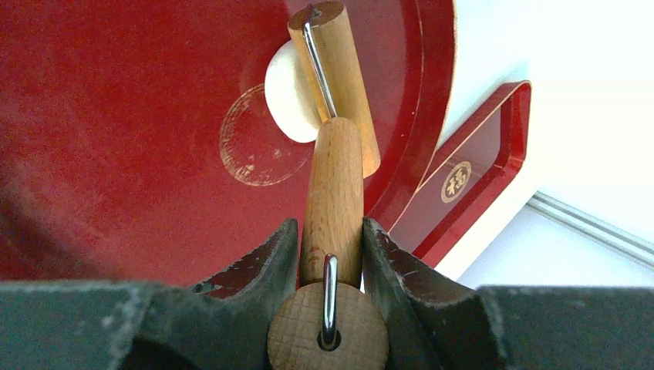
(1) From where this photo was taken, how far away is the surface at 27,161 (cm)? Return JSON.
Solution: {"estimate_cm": 14.4}
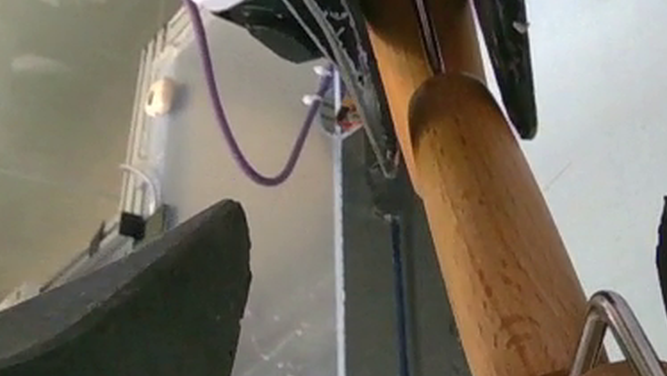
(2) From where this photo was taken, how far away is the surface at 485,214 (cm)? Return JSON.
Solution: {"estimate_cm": 14.8}
